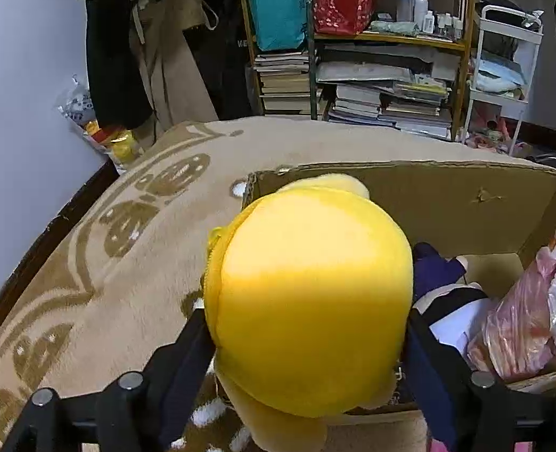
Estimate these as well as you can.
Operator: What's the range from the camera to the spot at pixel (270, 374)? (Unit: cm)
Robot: The spot at pixel (270, 374) sits about 9.8 centimeters away.
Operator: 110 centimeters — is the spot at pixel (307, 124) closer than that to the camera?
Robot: yes
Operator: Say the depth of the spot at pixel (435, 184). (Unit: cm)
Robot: The camera is 20.6 centimeters from the spot at pixel (435, 184).
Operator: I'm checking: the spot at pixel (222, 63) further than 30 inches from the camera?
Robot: yes
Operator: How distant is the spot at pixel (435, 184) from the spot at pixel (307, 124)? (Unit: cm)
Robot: About 31.0 centimeters, straight-line.
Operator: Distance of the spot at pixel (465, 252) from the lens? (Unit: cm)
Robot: Estimated at 26.1 centimeters.
